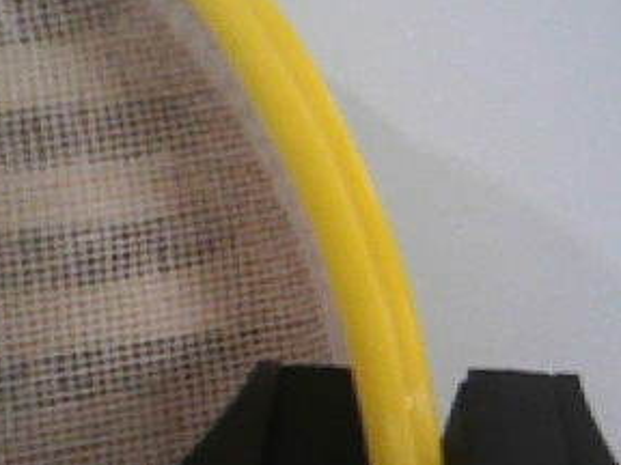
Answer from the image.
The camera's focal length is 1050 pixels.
What is the distance between the surface at (268, 104) and the surface at (613, 405), measured point to point, in cm?
14.9 centimeters
What is the distance between the surface at (456, 177) and the surface at (525, 302), measured point to point, in cm?
3.1 centimeters
What is the distance between the surface at (264, 446) and the surface at (292, 41), measured point to point, in cm?
3.8 centimeters
Distance from camera to the surface at (613, 405): does it exceed 10 centimeters?
Yes
How far into the scene is the surface at (456, 177), counting from the camera, in cm?
22.9 centimeters
What's the camera depth reading for the surface at (292, 41), in cm?
10.0 centimeters
Tell which is farther away: the surface at (542, 44) or the surface at (268, 104).
The surface at (542, 44)
